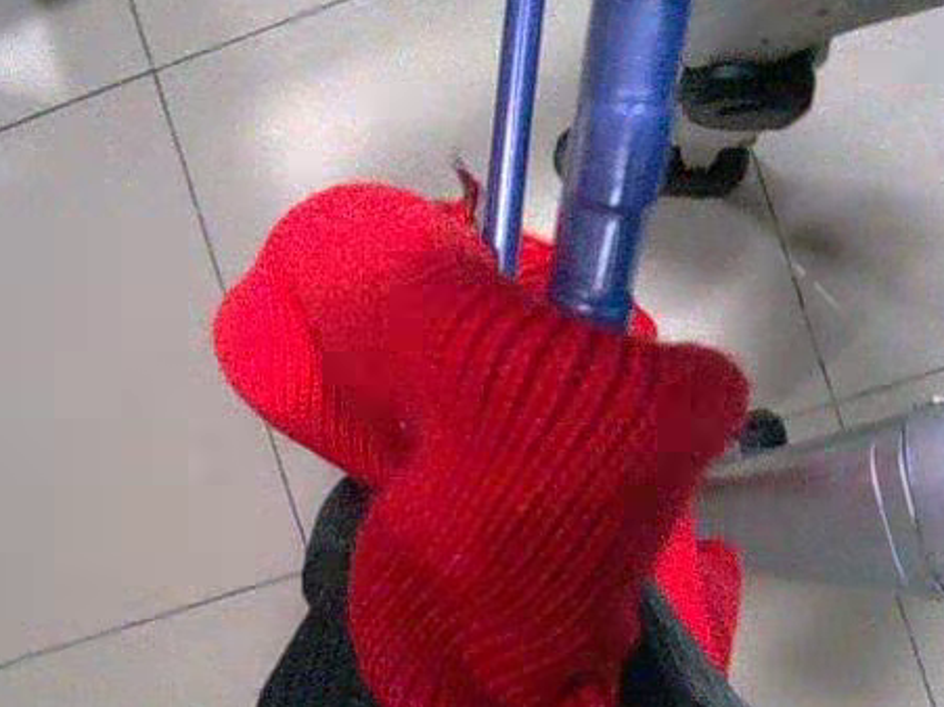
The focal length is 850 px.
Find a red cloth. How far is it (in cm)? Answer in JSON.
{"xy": [530, 446], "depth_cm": 5.3}
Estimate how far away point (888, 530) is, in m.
0.349
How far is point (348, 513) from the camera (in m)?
0.096
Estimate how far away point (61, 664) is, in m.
0.890
